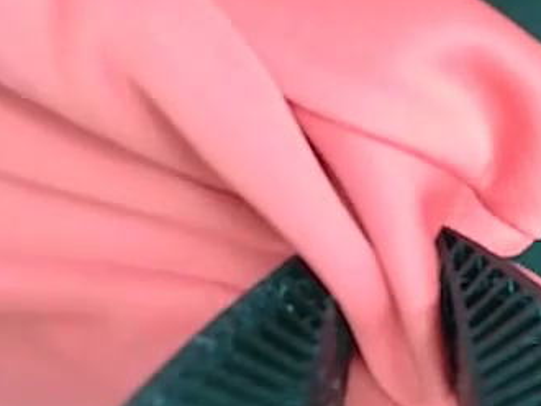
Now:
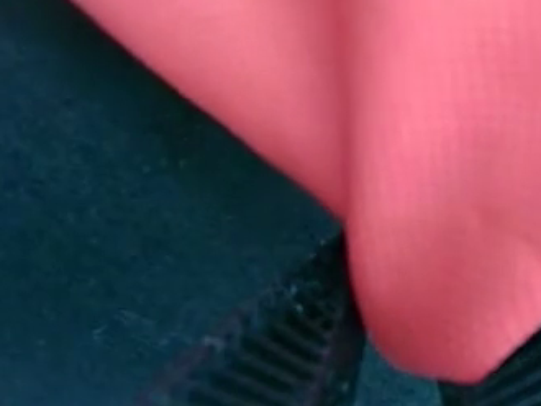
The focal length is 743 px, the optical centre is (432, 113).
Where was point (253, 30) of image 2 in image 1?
out of view
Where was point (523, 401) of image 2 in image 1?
on the gripper
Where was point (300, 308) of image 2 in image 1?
on the gripper
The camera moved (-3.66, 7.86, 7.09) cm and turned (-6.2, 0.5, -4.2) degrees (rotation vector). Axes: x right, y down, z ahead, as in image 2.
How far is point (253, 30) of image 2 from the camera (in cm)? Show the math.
Match in image 1: out of view, so can't triangulate
Estimated depth: about 11.7 cm
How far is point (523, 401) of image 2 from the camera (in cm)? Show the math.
Match in image 1: it moves with the camera, so can't triangulate
Estimated depth: about 9.0 cm
